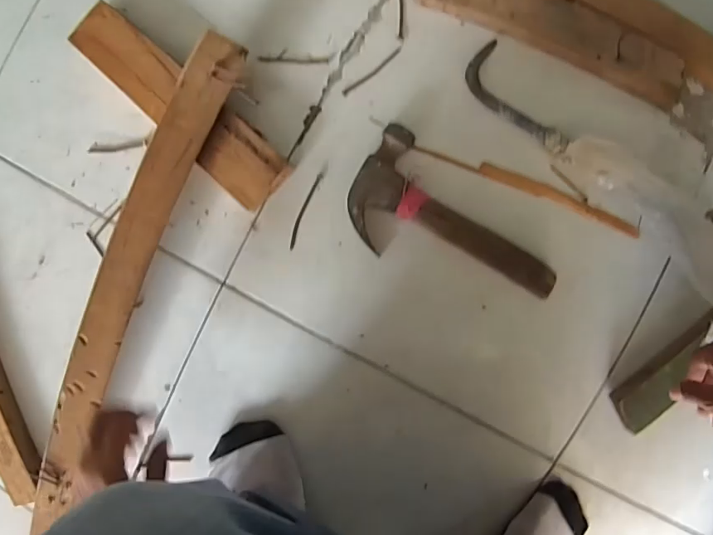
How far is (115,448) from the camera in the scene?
14.37 inches

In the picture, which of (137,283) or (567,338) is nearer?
(137,283)

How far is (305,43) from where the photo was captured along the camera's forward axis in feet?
1.593

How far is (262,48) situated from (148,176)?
7.16 inches

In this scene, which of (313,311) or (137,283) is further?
(313,311)

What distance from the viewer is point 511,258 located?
47.9cm

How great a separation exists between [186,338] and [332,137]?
250mm

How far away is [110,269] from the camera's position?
426 millimetres

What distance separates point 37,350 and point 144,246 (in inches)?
8.85

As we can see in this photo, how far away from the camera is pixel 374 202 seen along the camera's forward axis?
18.17 inches

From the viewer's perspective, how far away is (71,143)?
1.616 ft

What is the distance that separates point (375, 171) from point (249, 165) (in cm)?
11.5

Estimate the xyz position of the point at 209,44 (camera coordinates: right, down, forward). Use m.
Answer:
(-0.126, -0.198, 0.406)

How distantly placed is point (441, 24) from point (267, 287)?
0.320 metres

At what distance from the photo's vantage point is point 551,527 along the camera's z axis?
0.466m

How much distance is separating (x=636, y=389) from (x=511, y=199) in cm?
23.3

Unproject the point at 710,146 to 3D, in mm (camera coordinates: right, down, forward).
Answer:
(408, -150, 478)

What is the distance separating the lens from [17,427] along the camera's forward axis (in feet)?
1.603

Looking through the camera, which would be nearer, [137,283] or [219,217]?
[137,283]

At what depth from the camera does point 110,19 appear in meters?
0.451

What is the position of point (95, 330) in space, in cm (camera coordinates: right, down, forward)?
(-24.2, 5.5, 42.9)
